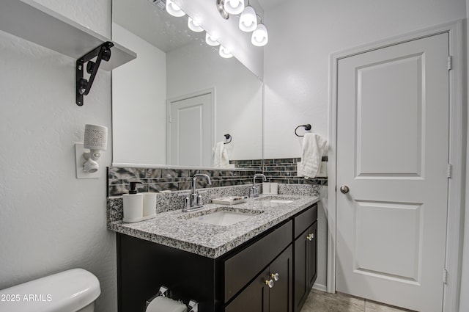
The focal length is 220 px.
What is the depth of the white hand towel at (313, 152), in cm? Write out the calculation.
Opposite edges: (315, 133), (309, 178)
True span ≈ 38.8 cm
Span in pixels = √((315 − 309)² + (178 − 133)²) = 45 px
Depth = focal length × true span / span in pixels = 220 × 38.8 / 45 = 189.7 cm
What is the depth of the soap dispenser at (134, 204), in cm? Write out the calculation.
Opposite edges: (132, 181), (133, 222)
True span ≈ 17.8 cm
Span in pixels = √((133 − 132)² + (222 − 181)²) = 41 px
Depth = focal length × true span / span in pixels = 220 × 17.8 / 41 = 95.5 cm
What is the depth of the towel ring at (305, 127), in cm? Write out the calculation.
Opposite edges: (294, 130), (311, 130)
True span ≈ 15.2 cm
Span in pixels = 311 − 294 = 17 px
Depth = focal length × true span / span in pixels = 220 × 15.2 / 17 = 196.7 cm
